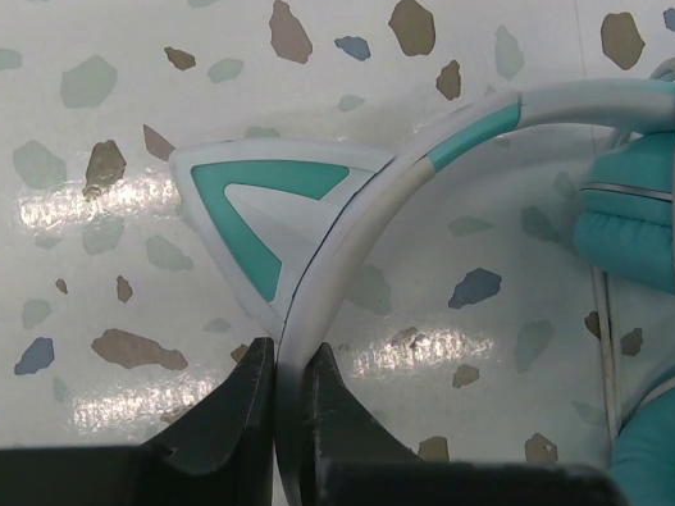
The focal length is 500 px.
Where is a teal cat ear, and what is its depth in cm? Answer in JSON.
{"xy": [261, 203], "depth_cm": 11.8}
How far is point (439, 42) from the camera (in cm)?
16.3
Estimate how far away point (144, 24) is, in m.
0.158
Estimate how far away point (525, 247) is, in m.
0.170
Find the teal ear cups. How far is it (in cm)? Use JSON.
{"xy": [639, 222], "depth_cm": 12.2}
